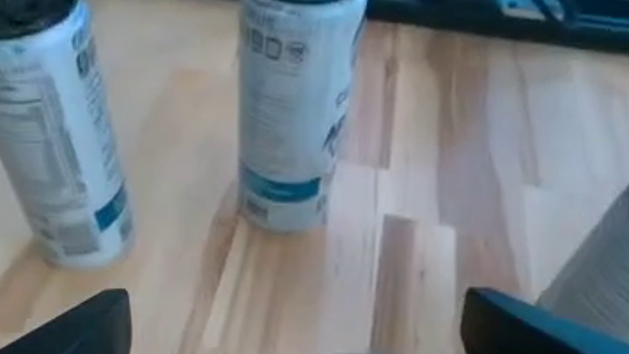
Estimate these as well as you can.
Pick the farther one: the point at (261, 294) or the point at (298, 57).
1. the point at (298, 57) 2. the point at (261, 294)
=> 2
Is it more than 70 centimetres from the camera to the point at (557, 22)?
1. Yes 2. No
=> 2
How far away does the point at (20, 131) sit from the point where this was shot?
1. 23.4 centimetres 2. 92.2 centimetres 3. 183.0 centimetres 4. 46.5 centimetres
=> 1
